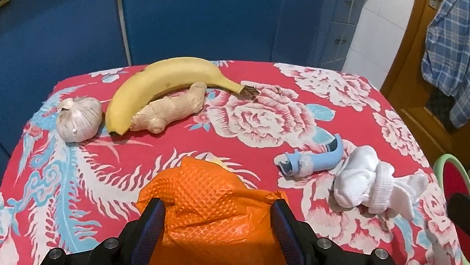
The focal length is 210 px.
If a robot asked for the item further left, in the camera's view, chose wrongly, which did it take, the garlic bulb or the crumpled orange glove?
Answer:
the crumpled orange glove
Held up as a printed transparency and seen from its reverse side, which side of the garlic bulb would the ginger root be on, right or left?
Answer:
left
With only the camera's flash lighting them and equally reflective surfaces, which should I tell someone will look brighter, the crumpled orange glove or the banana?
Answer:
the crumpled orange glove
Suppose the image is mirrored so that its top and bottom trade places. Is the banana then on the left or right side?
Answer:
left
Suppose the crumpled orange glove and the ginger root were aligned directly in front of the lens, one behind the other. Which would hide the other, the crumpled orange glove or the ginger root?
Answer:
the crumpled orange glove
